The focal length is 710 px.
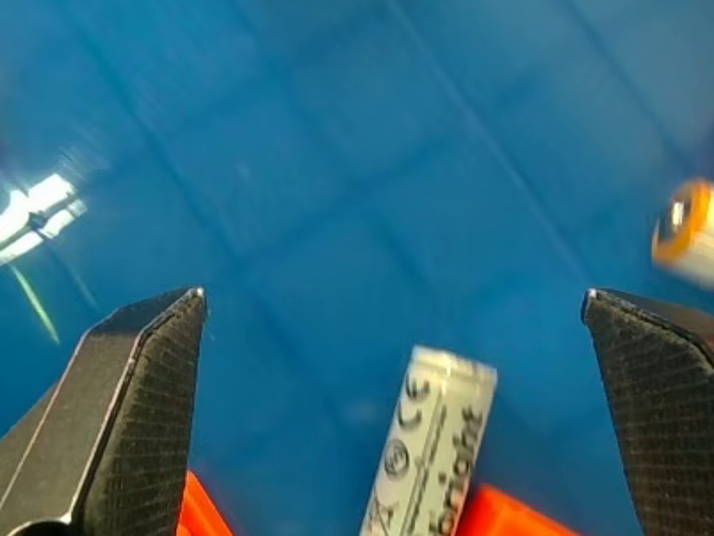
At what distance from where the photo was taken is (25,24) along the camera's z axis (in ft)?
0.423

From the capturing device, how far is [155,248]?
12.7 centimetres

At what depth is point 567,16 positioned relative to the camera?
0.455 feet

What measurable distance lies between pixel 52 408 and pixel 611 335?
7.3cm

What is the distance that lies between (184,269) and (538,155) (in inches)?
2.75

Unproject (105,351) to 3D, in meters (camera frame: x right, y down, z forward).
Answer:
(-0.028, 0.009, 0.075)

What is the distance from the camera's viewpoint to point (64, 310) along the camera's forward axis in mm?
124

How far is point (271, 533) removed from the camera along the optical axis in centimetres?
12.4

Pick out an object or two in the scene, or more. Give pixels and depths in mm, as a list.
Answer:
- slim printed battery [417, 531]: 113 mm

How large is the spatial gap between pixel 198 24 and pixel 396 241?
5.7 cm

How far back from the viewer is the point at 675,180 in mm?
136

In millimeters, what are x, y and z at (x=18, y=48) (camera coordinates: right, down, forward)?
(-65, -42, 128)

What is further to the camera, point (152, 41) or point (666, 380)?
point (152, 41)

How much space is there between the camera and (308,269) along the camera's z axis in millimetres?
130

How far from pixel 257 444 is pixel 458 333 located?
4.2cm

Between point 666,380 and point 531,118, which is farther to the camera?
point 531,118

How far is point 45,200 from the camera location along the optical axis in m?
0.126
